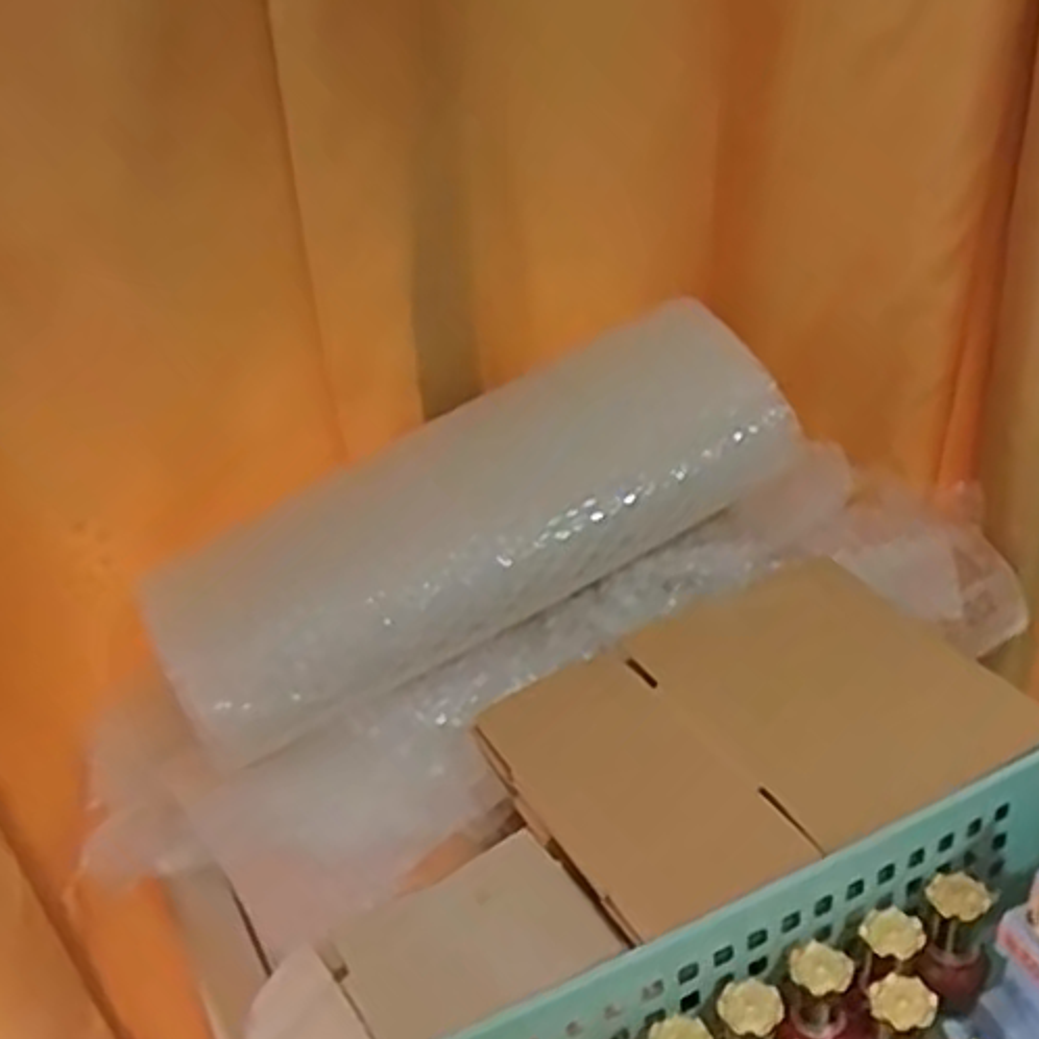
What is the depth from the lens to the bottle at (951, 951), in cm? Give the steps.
Opposite edges: (964, 870), (946, 1013)
Real size across the view: about 5.6 cm
Size in pixels = sqrt((964 - 946)^2 + (1013 - 870)^2) = 144 px
Focal length: about 1170 px
Distance from the camera = focal length * real size / size in pixels = 1170 * 5.6 / 144 = 45.5 cm
